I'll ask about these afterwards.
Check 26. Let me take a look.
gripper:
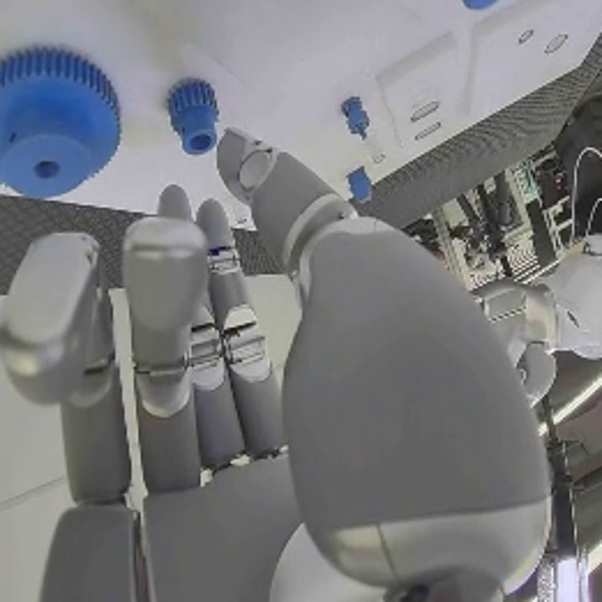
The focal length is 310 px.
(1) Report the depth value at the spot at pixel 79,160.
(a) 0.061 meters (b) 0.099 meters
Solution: (b) 0.099 meters
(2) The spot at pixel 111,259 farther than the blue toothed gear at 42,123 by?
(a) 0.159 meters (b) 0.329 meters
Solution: (a) 0.159 meters
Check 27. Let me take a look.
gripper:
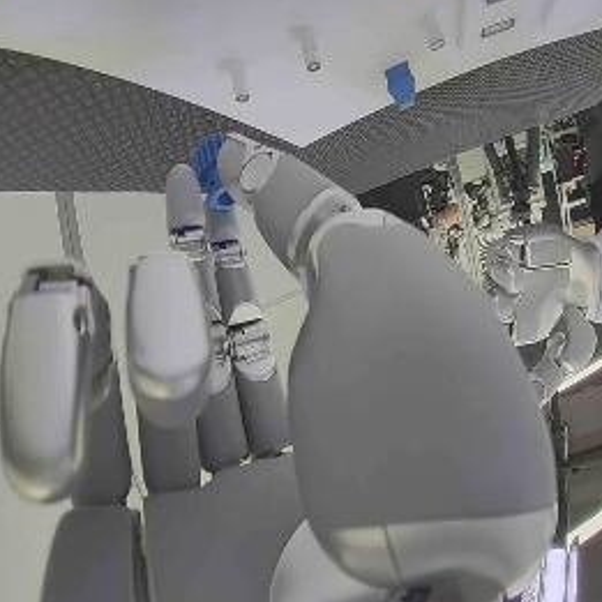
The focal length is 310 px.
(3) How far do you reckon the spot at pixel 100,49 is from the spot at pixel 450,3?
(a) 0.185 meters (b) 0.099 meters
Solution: (a) 0.185 meters
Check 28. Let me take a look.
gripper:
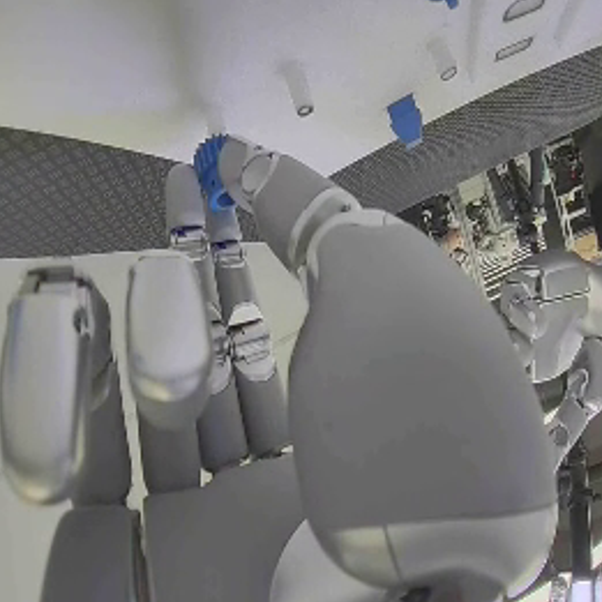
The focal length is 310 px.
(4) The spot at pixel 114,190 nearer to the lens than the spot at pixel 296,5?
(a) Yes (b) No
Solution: (b) No
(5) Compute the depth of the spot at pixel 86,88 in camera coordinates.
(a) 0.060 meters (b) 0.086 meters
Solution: (b) 0.086 meters
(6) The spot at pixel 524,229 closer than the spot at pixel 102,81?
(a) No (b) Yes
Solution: (a) No
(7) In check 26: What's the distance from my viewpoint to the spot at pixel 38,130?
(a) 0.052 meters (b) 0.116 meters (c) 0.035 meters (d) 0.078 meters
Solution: (d) 0.078 meters
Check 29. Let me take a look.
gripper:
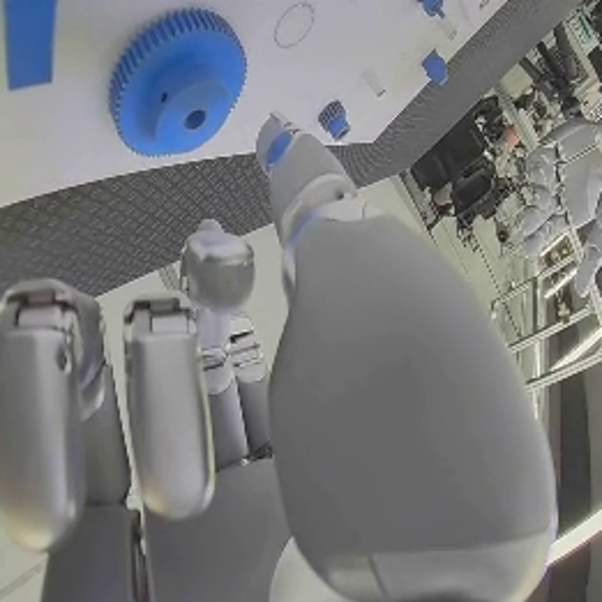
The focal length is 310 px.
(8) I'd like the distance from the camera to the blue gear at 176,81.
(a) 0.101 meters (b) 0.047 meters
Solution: (a) 0.101 meters
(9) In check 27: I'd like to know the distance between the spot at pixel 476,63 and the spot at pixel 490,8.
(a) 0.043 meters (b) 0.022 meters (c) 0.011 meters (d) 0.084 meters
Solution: (d) 0.084 meters
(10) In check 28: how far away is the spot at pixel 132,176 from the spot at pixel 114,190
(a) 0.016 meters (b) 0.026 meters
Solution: (a) 0.016 meters
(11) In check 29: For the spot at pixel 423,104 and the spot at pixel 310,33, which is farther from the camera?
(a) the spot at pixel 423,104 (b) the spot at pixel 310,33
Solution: (a) the spot at pixel 423,104
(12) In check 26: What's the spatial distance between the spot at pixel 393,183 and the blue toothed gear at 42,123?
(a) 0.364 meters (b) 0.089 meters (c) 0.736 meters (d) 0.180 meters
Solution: (a) 0.364 meters
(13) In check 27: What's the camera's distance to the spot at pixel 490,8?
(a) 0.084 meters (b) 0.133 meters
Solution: (b) 0.133 meters
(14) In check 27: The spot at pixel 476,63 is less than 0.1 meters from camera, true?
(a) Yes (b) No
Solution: (b) No
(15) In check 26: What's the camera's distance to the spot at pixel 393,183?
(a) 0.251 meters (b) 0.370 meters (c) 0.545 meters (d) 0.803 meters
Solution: (b) 0.370 meters
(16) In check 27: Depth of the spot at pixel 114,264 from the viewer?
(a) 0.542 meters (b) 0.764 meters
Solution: (b) 0.764 meters
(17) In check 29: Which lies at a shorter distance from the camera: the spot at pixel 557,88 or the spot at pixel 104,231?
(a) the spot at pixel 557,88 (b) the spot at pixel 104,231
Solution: (b) the spot at pixel 104,231
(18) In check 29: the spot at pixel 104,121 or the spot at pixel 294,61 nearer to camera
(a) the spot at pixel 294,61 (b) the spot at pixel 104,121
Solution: (b) the spot at pixel 104,121
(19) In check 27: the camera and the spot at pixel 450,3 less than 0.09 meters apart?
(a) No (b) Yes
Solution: (a) No
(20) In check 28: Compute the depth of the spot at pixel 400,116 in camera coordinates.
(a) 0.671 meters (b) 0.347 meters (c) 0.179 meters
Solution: (c) 0.179 meters
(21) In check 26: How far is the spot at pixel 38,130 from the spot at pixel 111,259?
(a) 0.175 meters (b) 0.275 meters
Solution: (a) 0.175 meters
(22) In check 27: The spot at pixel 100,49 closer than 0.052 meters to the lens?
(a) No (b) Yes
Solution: (a) No
